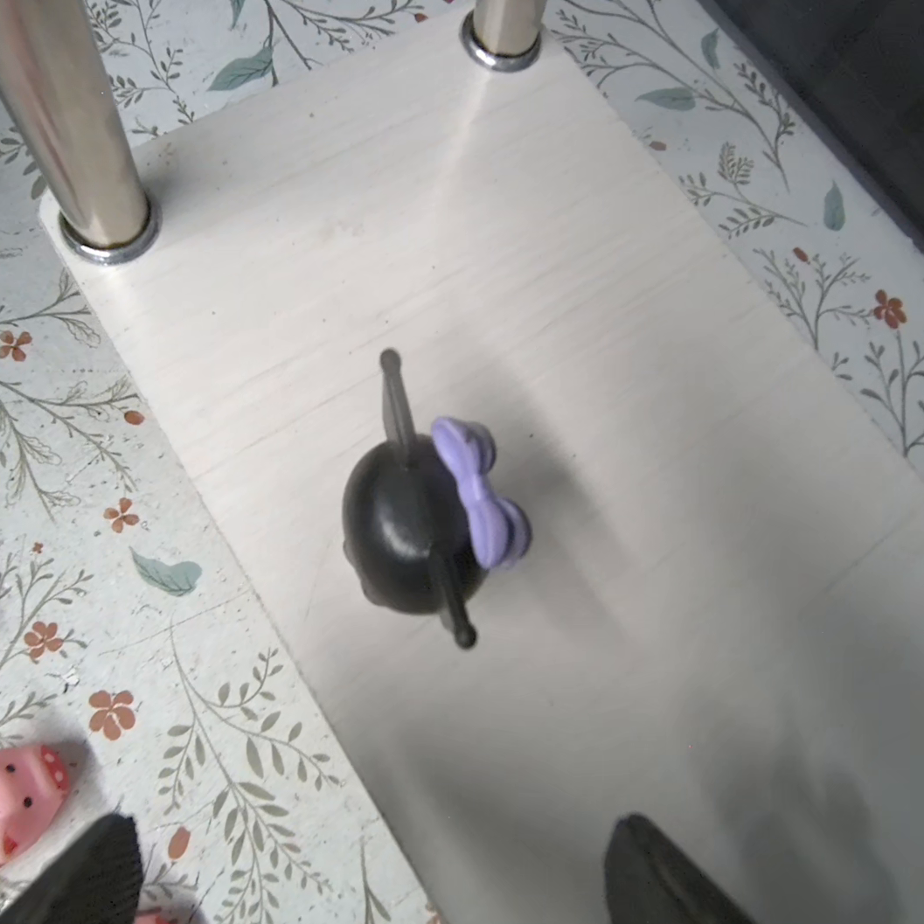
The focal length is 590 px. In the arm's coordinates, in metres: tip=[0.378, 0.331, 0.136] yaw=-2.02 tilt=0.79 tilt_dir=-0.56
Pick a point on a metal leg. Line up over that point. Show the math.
Metal leg: pixel (31, 38)
Where the gripper would land: (332, 775)
Gap right in the image ≈ -0.074 m
Gap up in the image ≈ 0.150 m
Image right, in the arm's axes = (cos(yaw), sin(yaw)) = (cos(-2.02), sin(-2.02)) = (-0.434, -0.901)
Image up, in the arm's axes = (-sin(yaw), cos(yaw)) = (0.901, -0.434)
Move = gap right × image right + gap up × image up = -0.074 × (-0.434, -0.901) + 0.150 × (0.901, -0.434) = (0.167, 0.002) m
Goal = tip + move = (0.378, 0.331) + (0.167, 0.002) = (0.545, 0.333) m
Length of the move = √(0.167² + 0.002²) = 0.167 m
Lined up before moving (within 0.02 m)? 0.167 ≥ 0.02, so no
